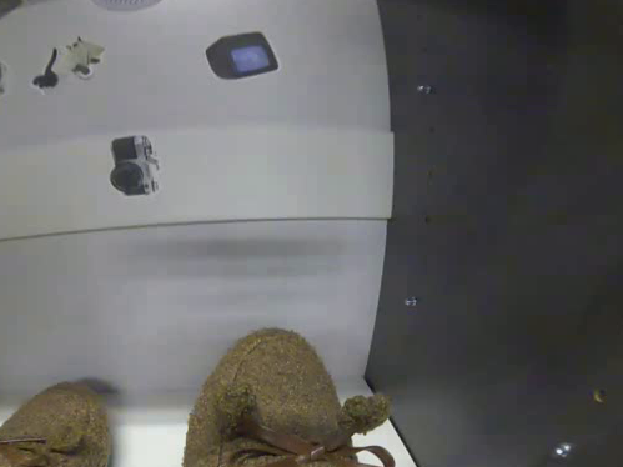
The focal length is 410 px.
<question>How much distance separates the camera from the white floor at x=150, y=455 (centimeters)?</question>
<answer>21.6 centimeters</answer>
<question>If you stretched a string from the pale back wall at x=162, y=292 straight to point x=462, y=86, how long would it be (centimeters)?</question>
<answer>24.6 centimeters</answer>
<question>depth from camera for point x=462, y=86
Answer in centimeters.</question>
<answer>20.1 centimeters</answer>
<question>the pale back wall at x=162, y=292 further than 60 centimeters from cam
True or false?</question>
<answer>false</answer>
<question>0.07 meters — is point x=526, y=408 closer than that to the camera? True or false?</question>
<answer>false</answer>
